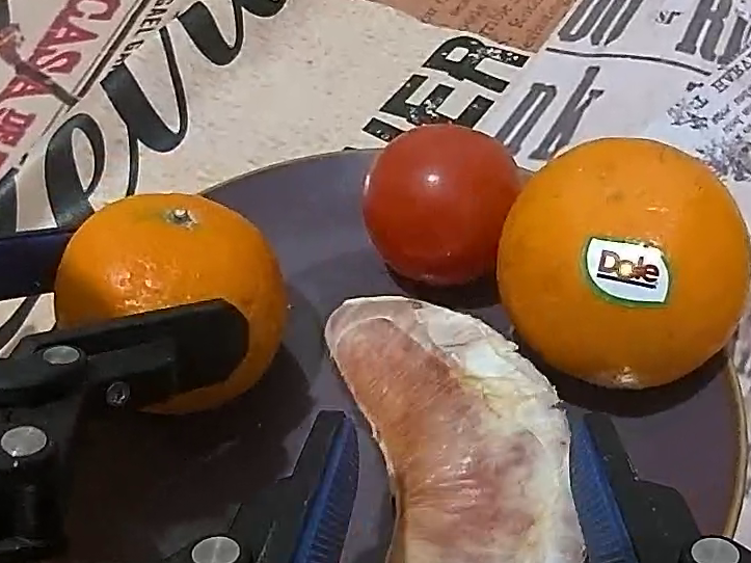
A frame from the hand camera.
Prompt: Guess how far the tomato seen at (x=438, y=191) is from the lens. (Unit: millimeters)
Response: Around 176 millimeters.

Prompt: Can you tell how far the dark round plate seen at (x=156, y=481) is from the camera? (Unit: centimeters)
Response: It's 15.3 centimeters away.

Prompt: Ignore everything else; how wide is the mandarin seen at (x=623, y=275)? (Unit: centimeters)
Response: Probably around 6.3 centimeters.

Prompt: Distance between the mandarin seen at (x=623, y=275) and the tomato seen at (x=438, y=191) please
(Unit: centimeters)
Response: I'd say 6.1 centimeters.

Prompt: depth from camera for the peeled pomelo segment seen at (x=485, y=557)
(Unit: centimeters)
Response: Around 12.5 centimeters.

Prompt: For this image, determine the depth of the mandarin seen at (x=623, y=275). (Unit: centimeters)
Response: It's roughly 13.8 centimeters from the lens.

